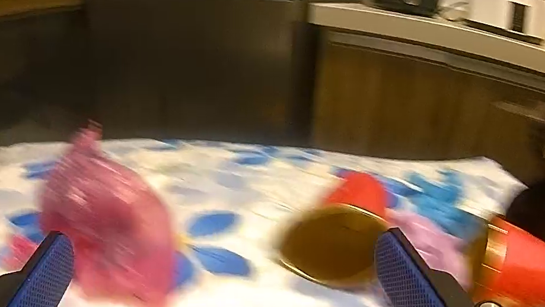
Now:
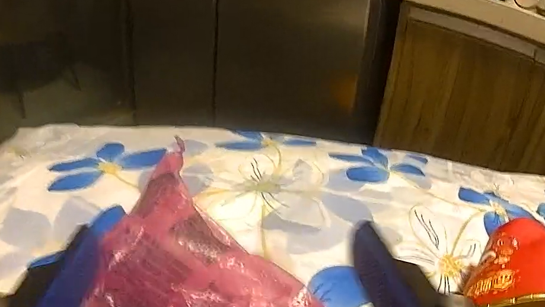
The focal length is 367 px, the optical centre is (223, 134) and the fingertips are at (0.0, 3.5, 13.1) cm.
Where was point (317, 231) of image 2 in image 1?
[201, 192]
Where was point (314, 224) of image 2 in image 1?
[200, 189]
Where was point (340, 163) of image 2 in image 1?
[235, 155]
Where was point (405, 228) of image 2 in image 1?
[273, 191]
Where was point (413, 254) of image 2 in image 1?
[274, 206]
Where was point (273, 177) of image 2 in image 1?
[178, 164]
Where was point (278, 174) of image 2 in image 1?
[182, 162]
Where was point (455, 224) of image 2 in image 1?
[318, 189]
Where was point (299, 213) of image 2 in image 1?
[191, 183]
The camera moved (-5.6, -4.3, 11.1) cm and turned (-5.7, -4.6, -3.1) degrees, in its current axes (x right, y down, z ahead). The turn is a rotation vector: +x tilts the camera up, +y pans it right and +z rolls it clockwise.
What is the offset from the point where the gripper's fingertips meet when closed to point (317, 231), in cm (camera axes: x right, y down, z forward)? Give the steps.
Same point in image 1: (201, 192)
Lens distortion: small
Without the rotation = (201, 192) rotated by (5.7, 4.6, 3.1) degrees = (228, 155)
Disparity in x = 228 - 317 = -89 px
Pixels from centre = 228 - 223 = 5 px
Depth = (focal length · move right - pixels from centre · move ahead) / disparity = (367 · (-5.6) - 5 · 11.1) / (-89) = (-2055.2 - 55.5) / (-89) = -2110.7 / (-89) = 23.7 cm
Right of the camera ≈ 6.4 cm
Down from the camera ≈ 6.6 cm
From the fingertips = (right, down, depth) - fingertips = (6.4, 6.6, 23.7) - (0.0, 3.5, 13.1) = (6.4, 3.1, 10.6) cm
Between the fingers? no
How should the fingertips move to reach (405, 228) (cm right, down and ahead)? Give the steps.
Same point in image 1: (273, 191)
Lens distortion: too large to triangulate
Depth by eye ≈ 23.0 cm
Right of the camera ≈ 12.8 cm
Down from the camera ≈ 6.6 cm
From the fingertips = (right, down, depth) - fingertips = (12.8, 6.6, 23.0) - (0.0, 3.5, 13.1) = (12.8, 3.1, 9.9) cm
Between the fingers? no
